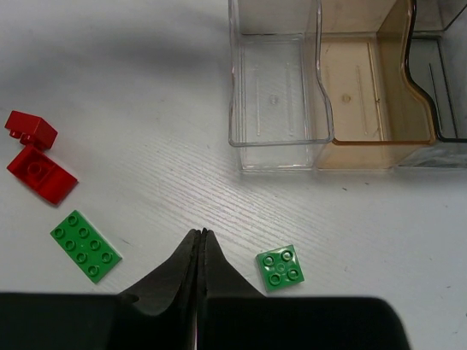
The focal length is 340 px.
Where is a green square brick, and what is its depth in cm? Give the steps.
Position in the image: (279, 264)
Edges: (274, 250), (286, 286)
Size in pixels = √((286 - 274)² + (286 - 250)²) = 38 px
Real size ≈ 3.1 cm
Distance from the camera = focal length · real size / size in pixels = 340 · 3.1 / 38 = 27.7 cm
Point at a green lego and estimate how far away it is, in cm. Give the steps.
Position in the image: (75, 235)
Edges: (72, 258), (98, 234)
Size in pixels = √((98 - 72)² + (258 - 234)²) = 35 px
Real size ≈ 3.2 cm
Distance from the camera = focal length · real size / size in pixels = 340 · 3.2 / 35 = 31.1 cm
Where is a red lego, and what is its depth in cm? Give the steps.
Position in the image: (32, 166)
Edges: (17, 155), (67, 194)
Size in pixels = √((67 - 17)² + (194 - 155)²) = 63 px
Real size ≈ 5.9 cm
Distance from the camera = focal length · real size / size in pixels = 340 · 5.9 / 63 = 31.8 cm
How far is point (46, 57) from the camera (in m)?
0.368
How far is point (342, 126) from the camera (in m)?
0.331
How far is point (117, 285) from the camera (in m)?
0.299
